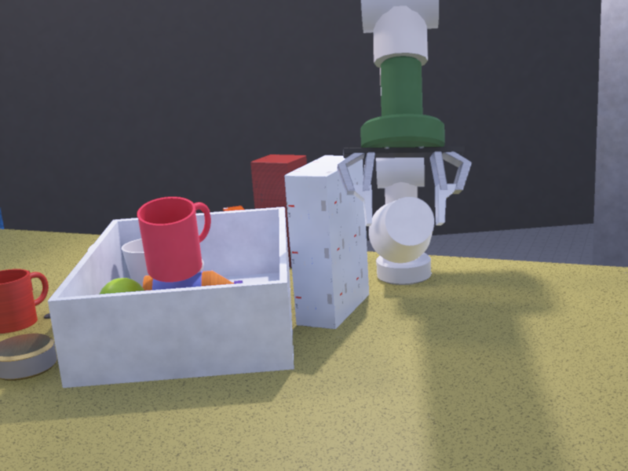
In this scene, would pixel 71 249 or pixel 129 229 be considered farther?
pixel 71 249

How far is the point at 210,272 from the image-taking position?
3.906 feet

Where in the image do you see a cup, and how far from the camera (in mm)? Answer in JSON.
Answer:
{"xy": [402, 230], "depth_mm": 717}

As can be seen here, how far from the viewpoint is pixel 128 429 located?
88.0cm

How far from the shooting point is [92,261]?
1.151 meters

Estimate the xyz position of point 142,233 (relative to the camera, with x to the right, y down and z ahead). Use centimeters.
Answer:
(-24.5, -0.3, 109.9)

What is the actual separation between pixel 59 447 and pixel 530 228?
347.7 cm

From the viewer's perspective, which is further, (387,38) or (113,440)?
(113,440)

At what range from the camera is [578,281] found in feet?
4.075

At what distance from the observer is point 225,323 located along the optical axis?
0.981 metres

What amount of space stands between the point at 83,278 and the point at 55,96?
2905 millimetres

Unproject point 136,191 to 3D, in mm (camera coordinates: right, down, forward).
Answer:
(-896, -224, 3892)

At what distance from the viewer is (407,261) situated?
79.3cm

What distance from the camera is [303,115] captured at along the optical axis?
3.820 m

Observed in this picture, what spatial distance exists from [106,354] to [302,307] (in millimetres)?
293

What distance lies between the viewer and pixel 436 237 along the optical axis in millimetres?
3981

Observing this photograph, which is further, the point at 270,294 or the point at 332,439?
the point at 270,294

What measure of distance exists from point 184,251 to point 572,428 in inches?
22.54
